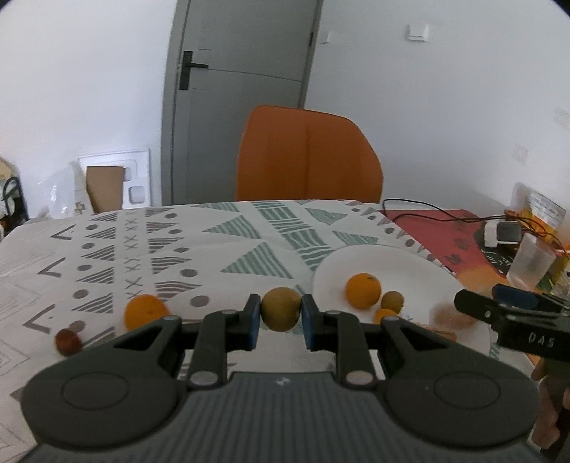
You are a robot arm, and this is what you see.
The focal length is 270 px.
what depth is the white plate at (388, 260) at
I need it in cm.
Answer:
Looks like 31 centimetres.
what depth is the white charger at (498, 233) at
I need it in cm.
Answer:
Looks like 47 centimetres.
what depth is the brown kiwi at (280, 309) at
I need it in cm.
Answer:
Looks like 13 centimetres.
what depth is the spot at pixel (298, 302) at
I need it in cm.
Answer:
Looks like 14 centimetres.
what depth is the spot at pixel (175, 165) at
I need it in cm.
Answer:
Looks like 147 centimetres.
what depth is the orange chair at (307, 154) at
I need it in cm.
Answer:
Looks like 76 centimetres.
